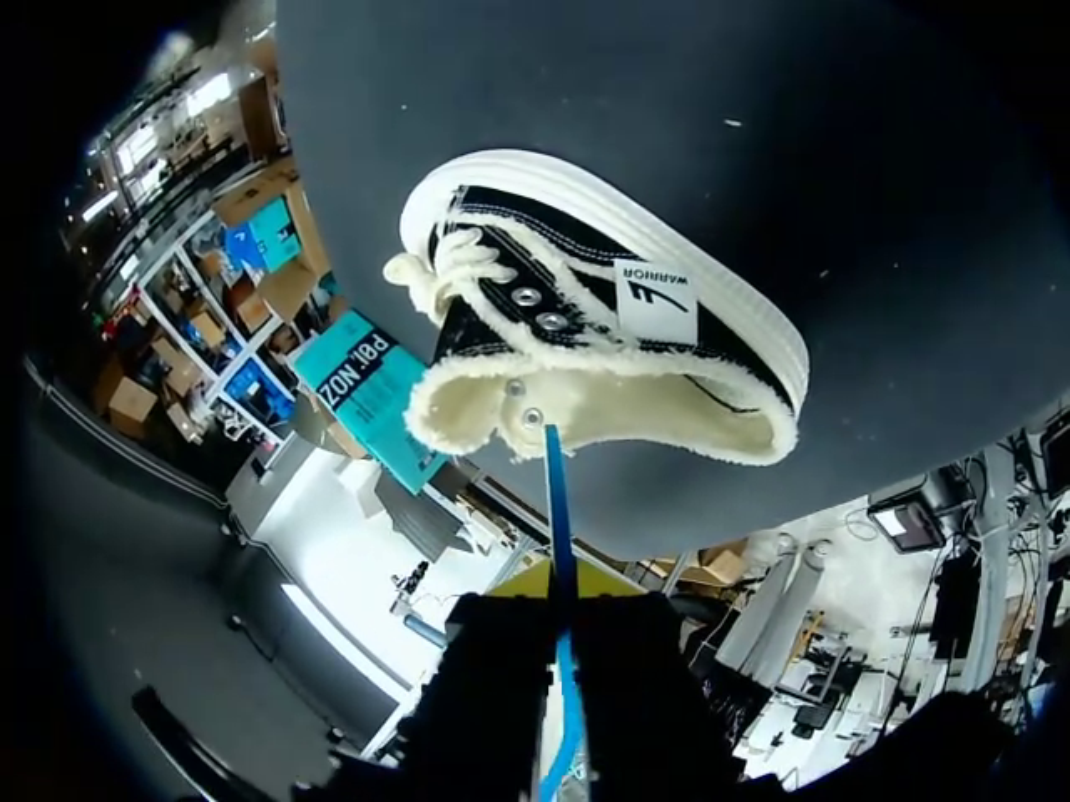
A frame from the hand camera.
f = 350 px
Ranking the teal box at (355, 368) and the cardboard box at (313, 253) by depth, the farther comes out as the cardboard box.
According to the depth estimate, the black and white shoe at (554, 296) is 130 millimetres from the camera.
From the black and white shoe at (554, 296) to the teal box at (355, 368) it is 462 millimetres.
